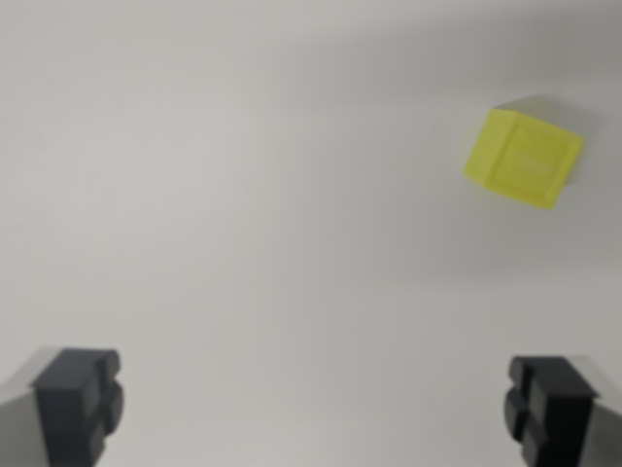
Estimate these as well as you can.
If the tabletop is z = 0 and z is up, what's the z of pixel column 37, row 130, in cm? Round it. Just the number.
0
